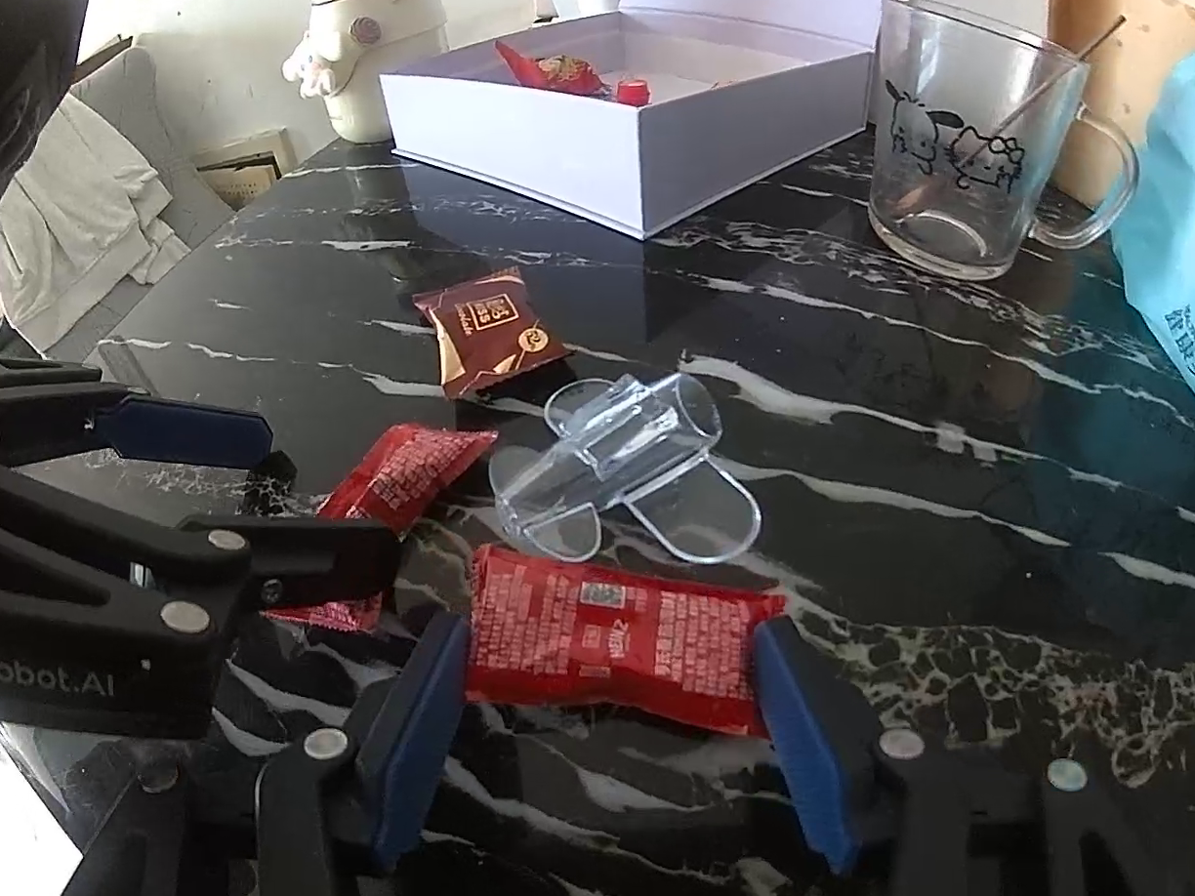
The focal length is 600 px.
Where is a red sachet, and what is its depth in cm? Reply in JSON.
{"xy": [556, 631], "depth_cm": 12.3}
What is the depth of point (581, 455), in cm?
14.3
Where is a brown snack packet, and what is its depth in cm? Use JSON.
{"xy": [491, 331], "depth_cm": 19.1}
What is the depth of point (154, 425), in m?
0.14
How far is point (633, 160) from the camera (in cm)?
21.3
